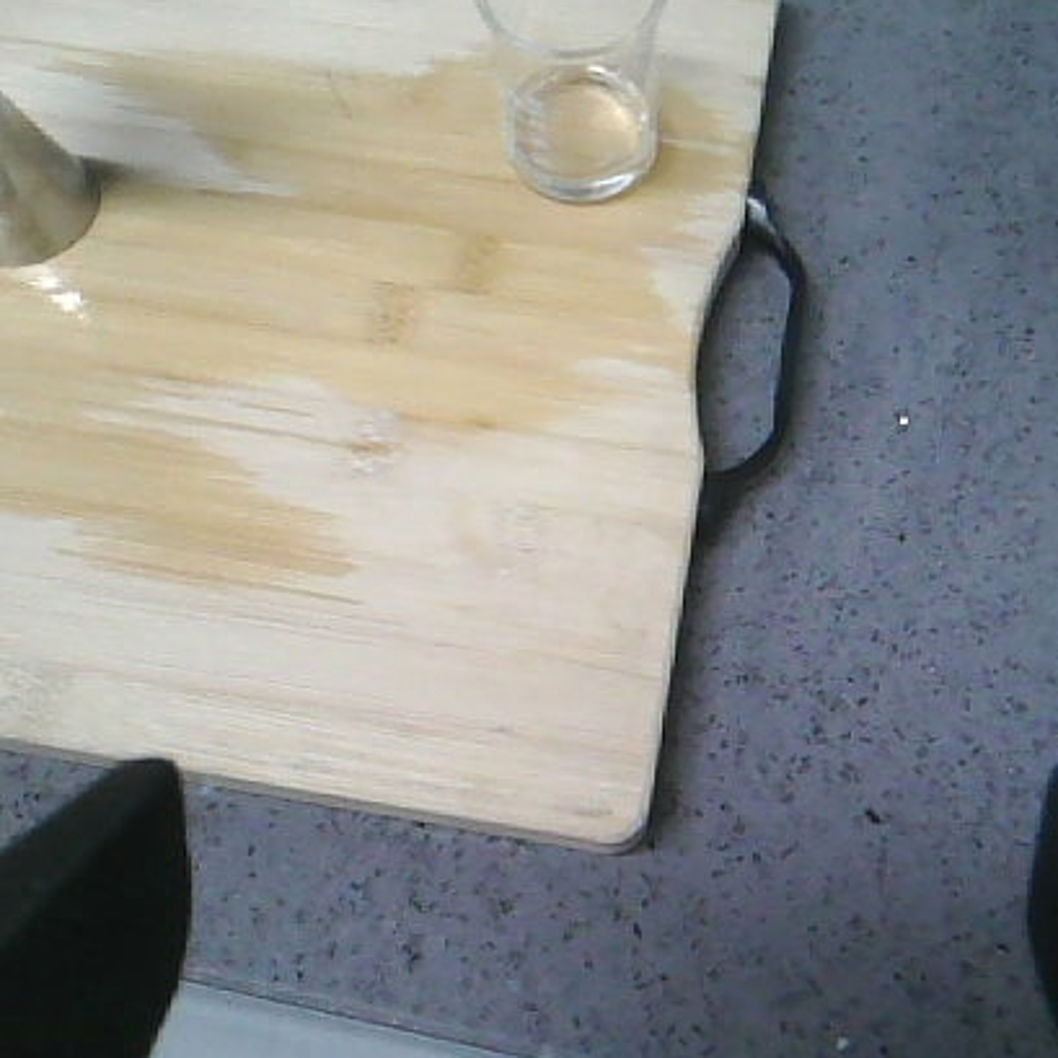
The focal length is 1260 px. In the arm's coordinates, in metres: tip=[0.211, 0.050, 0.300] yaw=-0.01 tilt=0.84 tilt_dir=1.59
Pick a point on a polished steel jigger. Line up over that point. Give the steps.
Polished steel jigger: pixel (19, 200)
Where the gripper would land: (672, 1028)
Offset right in the picture ≈ -0.163 m
Offset up in the picture ≈ 0.205 m
Picture right, in the arm's axes = (cos(yaw), sin(yaw)) = (cos(-0.01), sin(-0.01)) = (1.000, -0.010)
Picture up, in the arm's axes = (-sin(yaw), cos(yaw)) = (0.010, 1.000)
Move = offset right × picture right + offset up × picture up = -0.163 × (1.000, -0.010) + 0.205 × (0.010, 1.000) = (-0.161, 0.207) m
New position = tip + move = (0.211, 0.050) + (-0.161, 0.207) = (0.050, 0.257) m
Length of the move = √((-0.161)² + 0.207²) = 0.262 m
Already lined up (within 0.02 m)? 0.262 ≥ 0.02, so no
